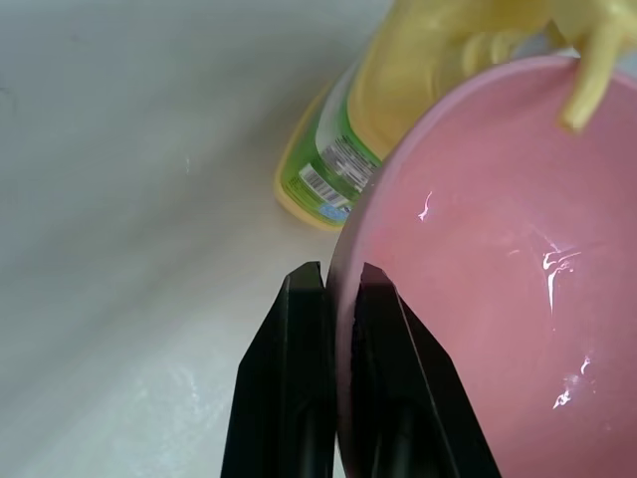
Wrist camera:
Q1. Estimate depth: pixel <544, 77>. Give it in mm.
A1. 86 mm

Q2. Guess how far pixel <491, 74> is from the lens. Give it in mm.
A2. 78 mm

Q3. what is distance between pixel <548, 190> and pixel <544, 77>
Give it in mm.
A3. 57 mm

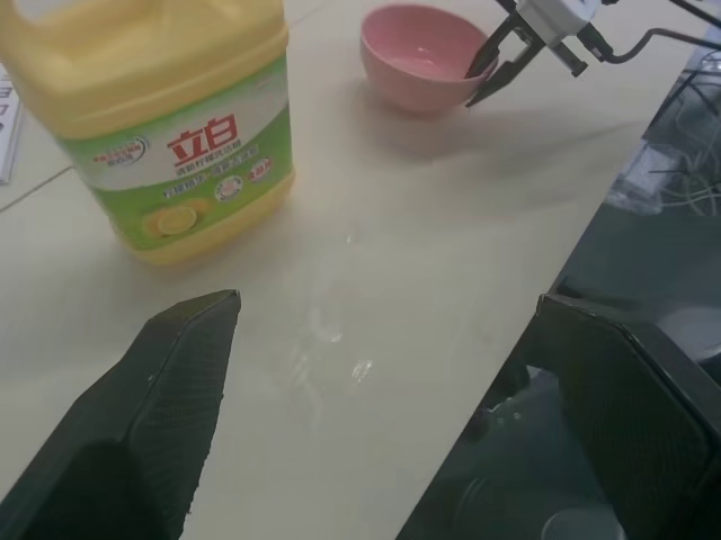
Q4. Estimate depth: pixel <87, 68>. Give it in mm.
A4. 203 mm

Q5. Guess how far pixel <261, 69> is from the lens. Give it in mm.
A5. 242 mm

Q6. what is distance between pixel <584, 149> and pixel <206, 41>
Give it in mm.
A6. 357 mm

